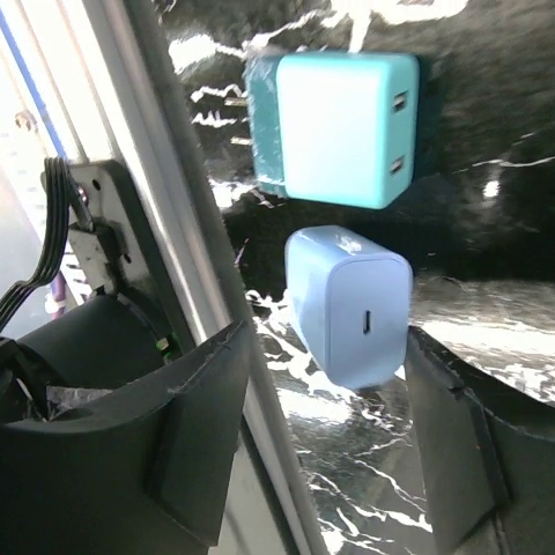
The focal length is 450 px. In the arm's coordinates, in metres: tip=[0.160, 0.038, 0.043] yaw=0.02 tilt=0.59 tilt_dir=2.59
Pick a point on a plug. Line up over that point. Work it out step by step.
Plug: pixel (333, 115)
Spot straight below the gripper: (325, 340)
Offset right in the image: about -0.005 m
Offset up in the image: about 0.069 m
Image right, in the arm's axes = (cos(yaw), sin(yaw)) = (cos(0.02), sin(0.02)) = (1.000, 0.020)
Image up, in the arm's axes = (-sin(yaw), cos(yaw)) = (-0.020, 1.000)
Move = offset right * image right + offset up * image up = -0.005 * (1.000, 0.020) + 0.069 * (-0.020, 1.000) = (-0.006, 0.069) m
Goal = tip + move = (0.160, 0.038) + (-0.006, 0.069) = (0.154, 0.107) m
Length of the move = sqrt((-0.006)^2 + 0.069^2) = 0.069 m
Already lined up (within 0.02 m)? 0.069 >= 0.02, so no
